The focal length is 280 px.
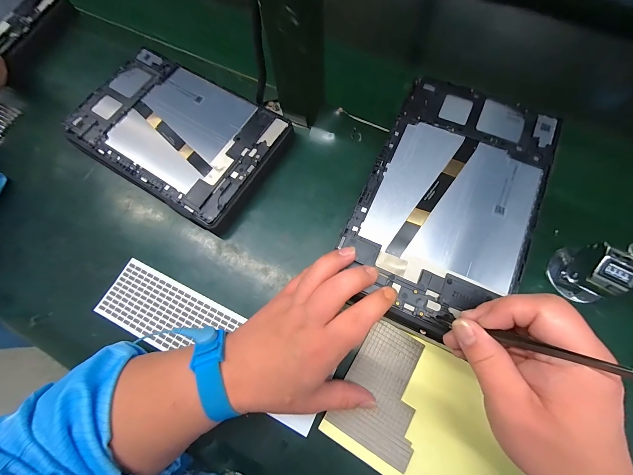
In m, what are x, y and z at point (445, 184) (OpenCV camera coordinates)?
(0.120, -0.049, 0.264)

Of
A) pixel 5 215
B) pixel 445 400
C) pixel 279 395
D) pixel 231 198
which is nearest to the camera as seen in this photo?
pixel 279 395

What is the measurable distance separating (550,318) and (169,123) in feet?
1.30

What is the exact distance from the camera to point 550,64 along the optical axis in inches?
31.03

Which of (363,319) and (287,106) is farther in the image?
(287,106)

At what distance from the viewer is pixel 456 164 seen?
0.27m

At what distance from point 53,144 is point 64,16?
0.21 metres

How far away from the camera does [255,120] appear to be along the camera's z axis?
1.081 feet

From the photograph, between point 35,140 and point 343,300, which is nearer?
point 343,300

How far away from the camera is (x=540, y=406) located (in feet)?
0.51

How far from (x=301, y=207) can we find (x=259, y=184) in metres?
0.06

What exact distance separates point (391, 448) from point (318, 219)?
224 millimetres

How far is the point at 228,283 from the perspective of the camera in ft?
0.99

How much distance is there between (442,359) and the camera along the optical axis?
0.27 meters

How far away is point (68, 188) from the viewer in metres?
0.35

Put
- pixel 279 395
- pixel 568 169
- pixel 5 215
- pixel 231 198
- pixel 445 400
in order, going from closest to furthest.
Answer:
pixel 279 395 < pixel 445 400 < pixel 231 198 < pixel 5 215 < pixel 568 169

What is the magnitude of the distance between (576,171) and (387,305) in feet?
1.85

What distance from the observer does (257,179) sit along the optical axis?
319 mm

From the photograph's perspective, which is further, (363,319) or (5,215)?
(5,215)

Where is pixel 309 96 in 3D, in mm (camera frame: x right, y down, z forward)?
(-8, -157, 318)

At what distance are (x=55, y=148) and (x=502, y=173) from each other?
51.2 centimetres

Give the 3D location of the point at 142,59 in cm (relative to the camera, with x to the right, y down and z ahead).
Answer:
(-22.3, -22.8, 36.5)

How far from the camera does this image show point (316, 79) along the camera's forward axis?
306 millimetres
